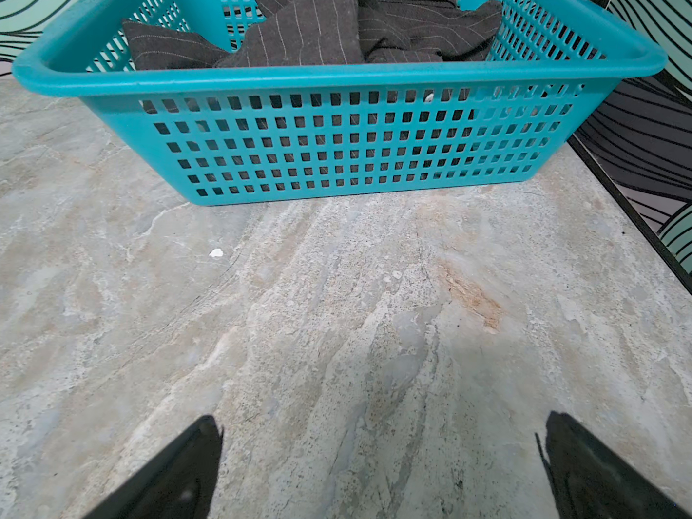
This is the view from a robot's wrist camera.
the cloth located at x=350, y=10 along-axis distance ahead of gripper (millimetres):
201
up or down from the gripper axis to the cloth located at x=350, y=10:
up
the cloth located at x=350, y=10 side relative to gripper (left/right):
left
